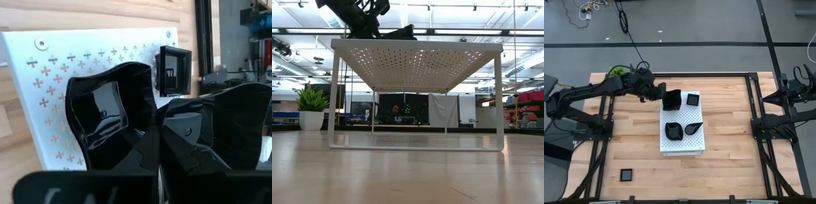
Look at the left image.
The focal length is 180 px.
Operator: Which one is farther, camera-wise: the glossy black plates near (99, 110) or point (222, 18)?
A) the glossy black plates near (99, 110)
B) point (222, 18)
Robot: B) point (222, 18)
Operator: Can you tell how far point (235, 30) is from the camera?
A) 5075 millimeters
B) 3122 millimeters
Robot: B) 3122 millimeters
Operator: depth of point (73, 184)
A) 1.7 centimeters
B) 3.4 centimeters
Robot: B) 3.4 centimeters
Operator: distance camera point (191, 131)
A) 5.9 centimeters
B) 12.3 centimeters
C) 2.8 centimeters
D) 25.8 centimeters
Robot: B) 12.3 centimeters
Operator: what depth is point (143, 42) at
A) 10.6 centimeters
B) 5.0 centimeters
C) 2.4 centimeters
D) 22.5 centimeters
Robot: D) 22.5 centimeters
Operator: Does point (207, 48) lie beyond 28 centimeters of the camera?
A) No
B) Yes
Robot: B) Yes
